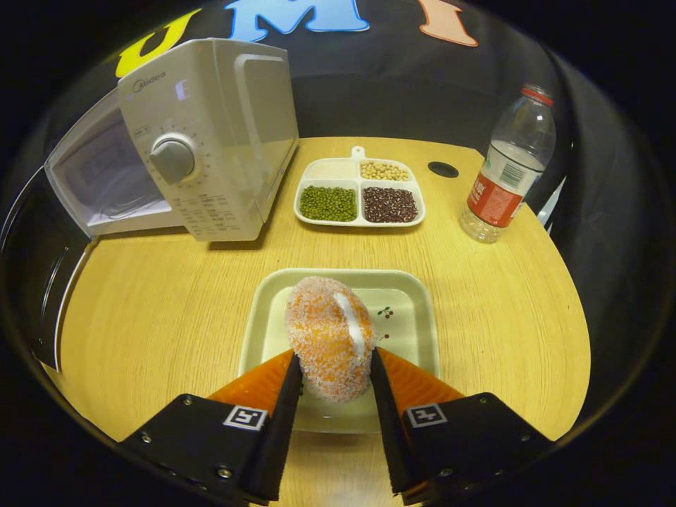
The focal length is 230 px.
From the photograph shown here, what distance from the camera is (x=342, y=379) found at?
0.113 m

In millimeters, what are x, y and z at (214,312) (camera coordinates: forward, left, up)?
(194, 125, -67)

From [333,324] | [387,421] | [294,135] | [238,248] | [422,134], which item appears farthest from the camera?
[422,134]

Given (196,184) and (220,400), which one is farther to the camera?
(196,184)

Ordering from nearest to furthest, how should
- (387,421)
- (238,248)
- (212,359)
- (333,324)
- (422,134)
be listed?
1. (387,421)
2. (333,324)
3. (212,359)
4. (238,248)
5. (422,134)

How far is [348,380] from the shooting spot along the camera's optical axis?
4.45 inches

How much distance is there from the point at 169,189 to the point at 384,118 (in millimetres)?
493

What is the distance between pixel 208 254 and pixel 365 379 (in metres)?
0.228

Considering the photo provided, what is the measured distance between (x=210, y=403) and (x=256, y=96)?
270 millimetres

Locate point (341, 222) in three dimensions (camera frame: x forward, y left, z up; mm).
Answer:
(249, -4, 40)

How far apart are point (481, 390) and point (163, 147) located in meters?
0.353

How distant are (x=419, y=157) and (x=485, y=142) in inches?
11.39

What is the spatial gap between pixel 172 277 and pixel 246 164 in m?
0.177

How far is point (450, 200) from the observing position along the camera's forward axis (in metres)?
0.282

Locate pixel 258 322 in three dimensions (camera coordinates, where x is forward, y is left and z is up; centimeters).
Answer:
(17.7, 6.9, -6.8)

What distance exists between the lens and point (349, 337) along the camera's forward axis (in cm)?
12.4

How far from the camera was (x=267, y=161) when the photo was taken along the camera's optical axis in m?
0.227

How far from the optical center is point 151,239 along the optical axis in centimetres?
25.3

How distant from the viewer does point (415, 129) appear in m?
0.452

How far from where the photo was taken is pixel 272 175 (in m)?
0.249

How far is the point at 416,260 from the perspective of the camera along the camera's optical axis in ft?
0.743

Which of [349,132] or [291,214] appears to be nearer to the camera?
[291,214]
